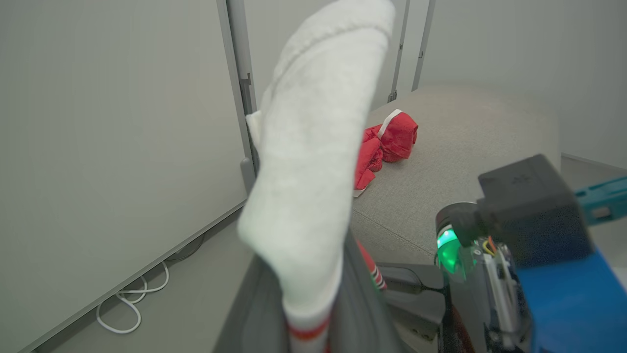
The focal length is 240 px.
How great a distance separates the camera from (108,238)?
54.3 centimetres

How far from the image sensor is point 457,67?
3.901 ft

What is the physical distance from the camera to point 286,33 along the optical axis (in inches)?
28.79

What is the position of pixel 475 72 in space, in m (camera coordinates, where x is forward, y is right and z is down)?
(1.139, 0.793, -0.469)

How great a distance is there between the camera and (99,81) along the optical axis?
1.438ft

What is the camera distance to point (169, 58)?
0.52m

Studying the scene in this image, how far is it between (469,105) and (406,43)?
0.70m

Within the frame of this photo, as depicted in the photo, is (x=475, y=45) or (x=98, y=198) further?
(x=475, y=45)

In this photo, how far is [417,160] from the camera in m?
0.52

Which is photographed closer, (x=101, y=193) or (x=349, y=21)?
(x=349, y=21)

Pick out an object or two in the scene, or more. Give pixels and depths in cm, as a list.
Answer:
- seat (465, 146): 55.9 cm

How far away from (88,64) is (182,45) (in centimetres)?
18.5

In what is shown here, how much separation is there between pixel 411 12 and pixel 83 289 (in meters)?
1.66

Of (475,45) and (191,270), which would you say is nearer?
(191,270)

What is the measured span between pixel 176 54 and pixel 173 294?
0.63 metres

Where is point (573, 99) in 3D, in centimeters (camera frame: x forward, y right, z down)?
(92.6, 107.5, -28.7)

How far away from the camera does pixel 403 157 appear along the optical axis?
0.48 metres

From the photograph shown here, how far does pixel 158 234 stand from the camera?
25.25 inches
